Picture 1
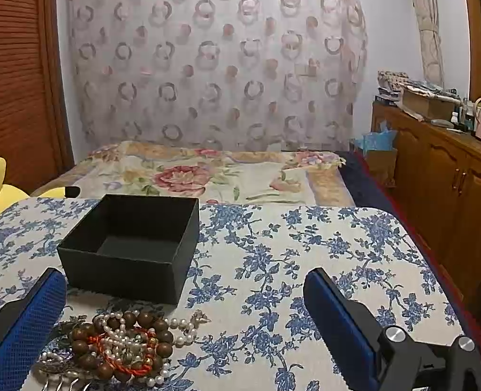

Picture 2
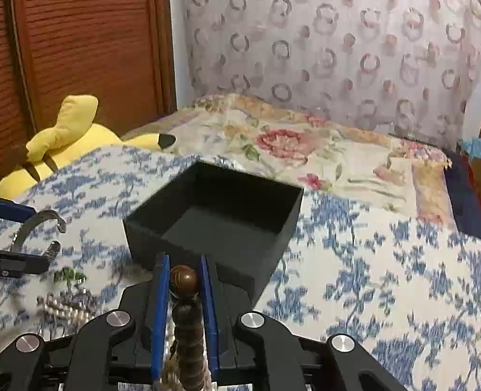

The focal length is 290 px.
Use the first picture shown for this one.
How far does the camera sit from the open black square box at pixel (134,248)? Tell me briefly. 13.9 in, roughly.
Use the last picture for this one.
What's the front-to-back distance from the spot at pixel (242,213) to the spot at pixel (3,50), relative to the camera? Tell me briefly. Roughly 10.2 in.
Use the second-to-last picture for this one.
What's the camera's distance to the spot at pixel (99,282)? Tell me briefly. Roughly 10.5 in from the viewpoint.
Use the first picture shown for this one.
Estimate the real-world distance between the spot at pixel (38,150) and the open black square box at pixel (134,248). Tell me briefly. I'd say 44.5 in.
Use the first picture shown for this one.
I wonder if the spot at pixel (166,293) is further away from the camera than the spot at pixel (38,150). No
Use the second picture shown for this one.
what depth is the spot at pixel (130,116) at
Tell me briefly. Roughly 48.1 in from the viewpoint.
